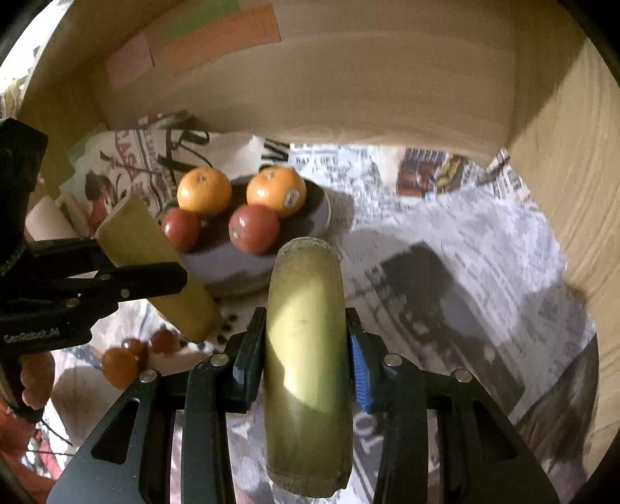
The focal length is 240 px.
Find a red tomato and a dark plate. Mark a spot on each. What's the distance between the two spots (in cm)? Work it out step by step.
Red tomato: pixel (252, 225), depth ≈ 20.0 cm
Dark plate: pixel (229, 271), depth ≈ 21.4 cm
Offset across the image ≈ 4.8 cm
Depth offset = 21.4 − 20.0 = 1.4 cm
Total distance = √(offset across the image² + depth offset²) = √(4.8² + 1.4²) = 5.0 cm
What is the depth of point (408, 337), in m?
0.15
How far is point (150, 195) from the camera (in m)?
0.31
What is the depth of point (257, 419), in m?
0.12
